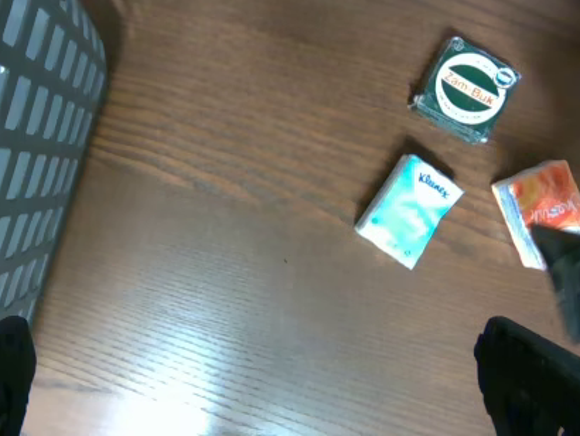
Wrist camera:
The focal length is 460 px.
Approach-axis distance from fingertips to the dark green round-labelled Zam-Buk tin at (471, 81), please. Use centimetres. 28.7 cm or so.
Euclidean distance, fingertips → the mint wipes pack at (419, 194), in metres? Close to 0.284 m.
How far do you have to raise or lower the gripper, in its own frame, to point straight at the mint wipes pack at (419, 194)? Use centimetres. Move 9.0 cm down.
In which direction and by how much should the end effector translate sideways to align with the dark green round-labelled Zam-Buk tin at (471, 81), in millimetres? Just about 173 mm to the right.
